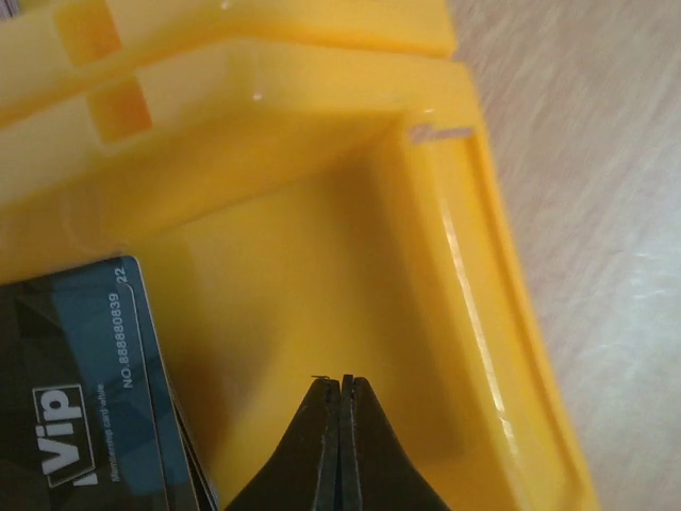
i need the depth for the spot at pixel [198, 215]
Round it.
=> The spot at pixel [198, 215] sits about 12 centimetres away.
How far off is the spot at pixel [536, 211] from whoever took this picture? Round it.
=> About 13 centimetres from the camera.
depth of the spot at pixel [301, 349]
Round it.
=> I'd say 13 centimetres.
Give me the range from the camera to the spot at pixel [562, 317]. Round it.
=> 13 centimetres from the camera.
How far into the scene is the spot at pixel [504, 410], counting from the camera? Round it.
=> Depth: 9 centimetres.
